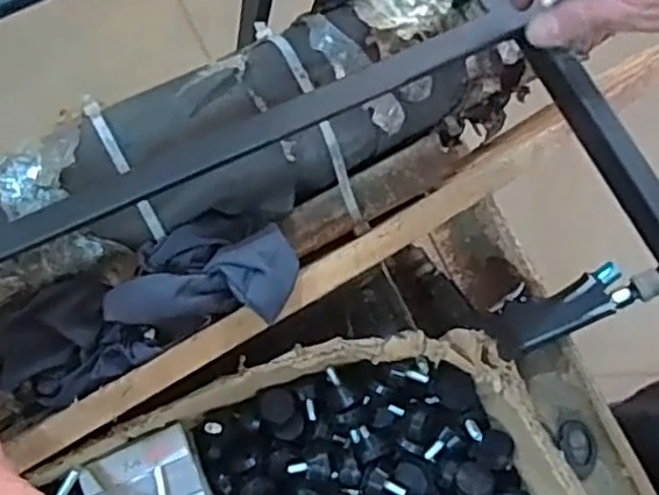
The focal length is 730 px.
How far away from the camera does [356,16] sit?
1.784 feet

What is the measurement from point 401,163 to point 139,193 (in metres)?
0.206

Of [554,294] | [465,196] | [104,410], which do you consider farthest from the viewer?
[554,294]

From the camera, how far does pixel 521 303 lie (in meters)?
0.689

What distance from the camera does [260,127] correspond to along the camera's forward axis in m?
0.479

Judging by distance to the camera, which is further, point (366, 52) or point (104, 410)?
point (366, 52)

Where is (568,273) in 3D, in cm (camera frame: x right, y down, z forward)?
(21.9, 2.6, 69.7)

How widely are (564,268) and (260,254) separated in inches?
13.52

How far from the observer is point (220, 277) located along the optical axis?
19.18 inches

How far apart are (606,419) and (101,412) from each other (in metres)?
0.448

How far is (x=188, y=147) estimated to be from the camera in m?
0.472

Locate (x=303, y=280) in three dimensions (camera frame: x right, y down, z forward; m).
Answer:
(-0.019, 0.023, 0.494)

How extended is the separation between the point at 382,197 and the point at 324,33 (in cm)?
12.5

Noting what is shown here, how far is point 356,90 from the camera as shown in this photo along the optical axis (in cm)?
49.2

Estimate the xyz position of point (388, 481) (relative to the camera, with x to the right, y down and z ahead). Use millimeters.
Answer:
(44, 180, 550)

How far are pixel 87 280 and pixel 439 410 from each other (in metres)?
0.279

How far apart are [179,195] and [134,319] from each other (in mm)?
91

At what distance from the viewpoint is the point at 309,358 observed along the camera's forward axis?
51.2 centimetres

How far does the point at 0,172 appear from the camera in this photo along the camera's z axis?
0.490m

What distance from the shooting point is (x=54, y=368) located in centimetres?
48.1

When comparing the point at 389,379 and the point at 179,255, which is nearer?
the point at 179,255

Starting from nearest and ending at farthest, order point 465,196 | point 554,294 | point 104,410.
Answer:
point 104,410, point 465,196, point 554,294

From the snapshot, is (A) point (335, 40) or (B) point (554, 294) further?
(B) point (554, 294)
